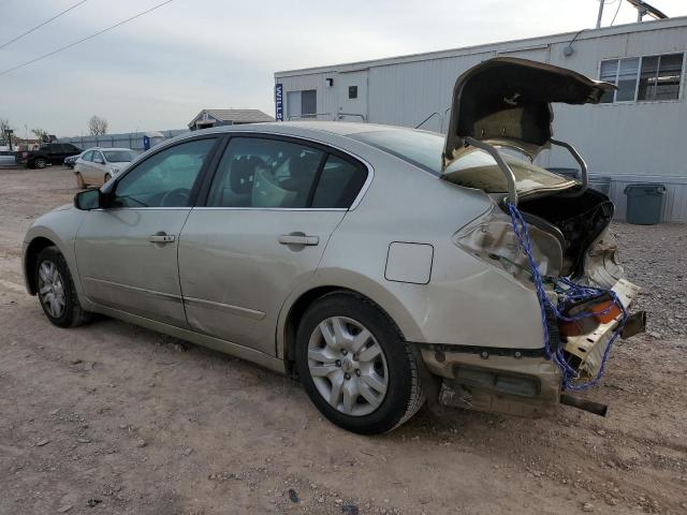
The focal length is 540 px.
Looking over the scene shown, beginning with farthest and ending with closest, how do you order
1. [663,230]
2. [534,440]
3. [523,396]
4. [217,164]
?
[663,230]
[217,164]
[534,440]
[523,396]

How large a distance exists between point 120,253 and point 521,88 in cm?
284

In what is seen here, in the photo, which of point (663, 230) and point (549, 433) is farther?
point (663, 230)

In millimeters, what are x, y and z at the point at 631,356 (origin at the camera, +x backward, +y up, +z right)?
(-3926, -719, 2087)

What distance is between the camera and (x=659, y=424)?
2.99 meters

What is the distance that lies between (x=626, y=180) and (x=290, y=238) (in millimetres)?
11926

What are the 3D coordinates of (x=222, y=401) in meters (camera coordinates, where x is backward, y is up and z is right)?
(-3.27, -0.87, -0.73)

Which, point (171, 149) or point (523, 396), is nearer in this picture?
point (523, 396)

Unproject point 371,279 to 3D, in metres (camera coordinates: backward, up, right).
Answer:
(-2.58, -0.10, 0.14)

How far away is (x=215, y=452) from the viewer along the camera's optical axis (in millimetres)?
2744

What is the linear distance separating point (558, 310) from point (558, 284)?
1.05 ft

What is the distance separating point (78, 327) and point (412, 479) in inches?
130

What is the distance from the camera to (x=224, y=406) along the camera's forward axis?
10.6ft

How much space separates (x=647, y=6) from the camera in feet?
53.4

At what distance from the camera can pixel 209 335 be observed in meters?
3.46

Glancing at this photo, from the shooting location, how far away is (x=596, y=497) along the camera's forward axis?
2383 millimetres

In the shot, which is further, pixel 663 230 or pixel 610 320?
pixel 663 230

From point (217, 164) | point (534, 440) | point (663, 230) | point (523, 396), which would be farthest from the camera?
point (663, 230)

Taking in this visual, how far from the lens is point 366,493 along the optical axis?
2424 millimetres

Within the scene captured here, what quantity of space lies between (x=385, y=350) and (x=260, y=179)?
4.39ft

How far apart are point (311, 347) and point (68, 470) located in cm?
131

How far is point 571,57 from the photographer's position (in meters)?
12.7

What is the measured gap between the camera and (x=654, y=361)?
385 centimetres
